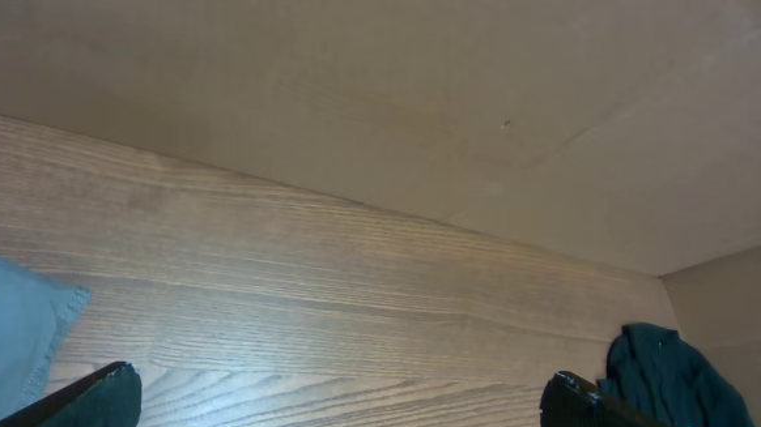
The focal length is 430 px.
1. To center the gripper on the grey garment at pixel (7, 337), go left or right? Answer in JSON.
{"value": "left"}
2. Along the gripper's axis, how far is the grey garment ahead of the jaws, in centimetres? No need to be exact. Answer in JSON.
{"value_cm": 18}
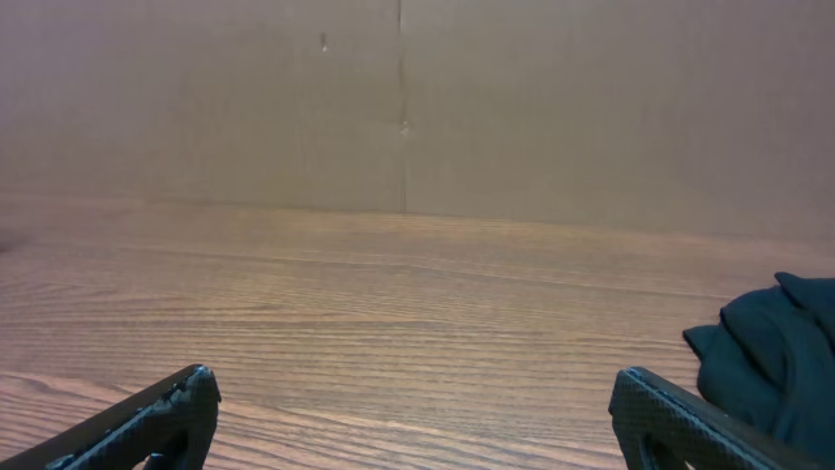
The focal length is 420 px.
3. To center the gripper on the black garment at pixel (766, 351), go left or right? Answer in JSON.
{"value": "right"}
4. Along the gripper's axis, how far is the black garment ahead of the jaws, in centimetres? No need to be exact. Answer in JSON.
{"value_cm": 19}
